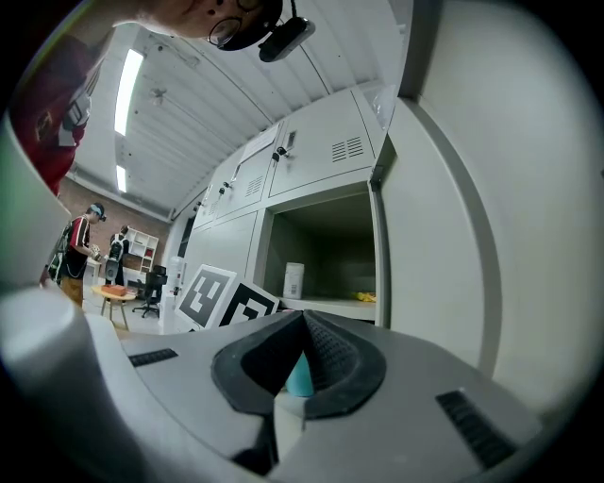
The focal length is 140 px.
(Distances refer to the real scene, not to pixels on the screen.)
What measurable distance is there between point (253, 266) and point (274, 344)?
25.5 centimetres

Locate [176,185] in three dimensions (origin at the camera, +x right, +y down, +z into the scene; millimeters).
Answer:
(-2793, -1200, 2422)

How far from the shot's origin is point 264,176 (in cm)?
40.6

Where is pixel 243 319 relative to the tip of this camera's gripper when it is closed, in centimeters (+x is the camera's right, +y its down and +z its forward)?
(-5.0, 2.2, 1.2)

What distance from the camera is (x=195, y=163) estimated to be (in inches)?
76.63

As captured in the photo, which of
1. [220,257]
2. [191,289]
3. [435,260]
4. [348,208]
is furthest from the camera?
[220,257]

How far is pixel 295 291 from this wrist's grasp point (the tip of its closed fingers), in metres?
0.21

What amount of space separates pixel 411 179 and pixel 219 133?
2300mm

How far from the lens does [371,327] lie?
79 mm

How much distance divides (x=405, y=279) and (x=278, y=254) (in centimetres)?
34.3

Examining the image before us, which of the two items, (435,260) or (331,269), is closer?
(435,260)

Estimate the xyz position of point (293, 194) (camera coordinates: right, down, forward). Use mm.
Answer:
(-24, -101, 312)

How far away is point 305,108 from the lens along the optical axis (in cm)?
45.5

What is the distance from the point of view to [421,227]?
95mm

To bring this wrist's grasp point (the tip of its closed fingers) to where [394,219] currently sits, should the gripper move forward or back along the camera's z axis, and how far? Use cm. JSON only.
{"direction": "forward", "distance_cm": 6.3}

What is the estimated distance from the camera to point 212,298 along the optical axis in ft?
0.37

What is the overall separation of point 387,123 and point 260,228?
0.31 metres

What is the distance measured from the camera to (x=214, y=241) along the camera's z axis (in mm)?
453

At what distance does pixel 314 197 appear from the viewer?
28.9 centimetres

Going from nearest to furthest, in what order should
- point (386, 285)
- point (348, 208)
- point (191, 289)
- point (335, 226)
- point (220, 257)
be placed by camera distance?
1. point (191, 289)
2. point (386, 285)
3. point (348, 208)
4. point (220, 257)
5. point (335, 226)

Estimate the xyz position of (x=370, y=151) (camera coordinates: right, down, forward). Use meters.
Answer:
(0.131, -0.174, 0.240)

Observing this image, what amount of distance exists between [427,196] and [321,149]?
0.30 meters

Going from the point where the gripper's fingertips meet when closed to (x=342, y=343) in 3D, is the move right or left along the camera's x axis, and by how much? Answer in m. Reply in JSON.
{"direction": "right", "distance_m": 0.027}

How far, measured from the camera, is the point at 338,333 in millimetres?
72

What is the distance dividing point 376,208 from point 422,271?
12.5 cm

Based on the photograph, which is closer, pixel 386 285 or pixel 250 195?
pixel 386 285
